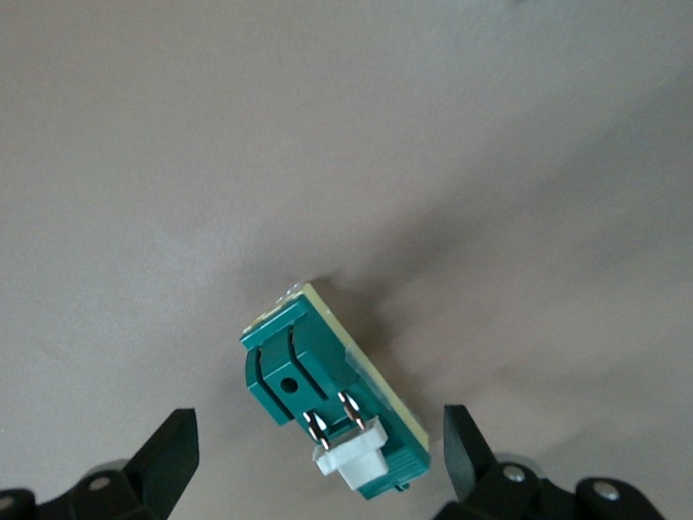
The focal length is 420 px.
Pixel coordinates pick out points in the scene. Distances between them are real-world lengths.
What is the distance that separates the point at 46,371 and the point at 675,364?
0.38 m

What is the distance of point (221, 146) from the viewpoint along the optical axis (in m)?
0.22

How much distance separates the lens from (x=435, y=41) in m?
0.19

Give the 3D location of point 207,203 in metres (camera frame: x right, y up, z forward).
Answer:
(-0.078, 0.032, 0.231)

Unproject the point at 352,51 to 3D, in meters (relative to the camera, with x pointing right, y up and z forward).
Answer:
(0.002, 0.101, 0.200)

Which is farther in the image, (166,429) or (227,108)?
(227,108)

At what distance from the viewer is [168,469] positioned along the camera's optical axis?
125 mm

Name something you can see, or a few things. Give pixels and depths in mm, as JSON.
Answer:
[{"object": "switch", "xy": [315, 379], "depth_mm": 199}]

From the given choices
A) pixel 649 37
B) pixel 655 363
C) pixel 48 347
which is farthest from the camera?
pixel 48 347

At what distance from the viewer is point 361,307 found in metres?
0.23

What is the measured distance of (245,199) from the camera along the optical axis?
22.8 centimetres

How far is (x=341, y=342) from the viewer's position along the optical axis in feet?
0.74

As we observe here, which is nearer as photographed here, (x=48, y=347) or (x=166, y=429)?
(x=166, y=429)

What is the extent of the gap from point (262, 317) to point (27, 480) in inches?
9.57

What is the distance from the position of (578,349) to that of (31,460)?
375 mm

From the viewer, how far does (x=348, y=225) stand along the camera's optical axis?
22.4 centimetres

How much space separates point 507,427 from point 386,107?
0.19 meters

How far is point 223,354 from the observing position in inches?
10.07
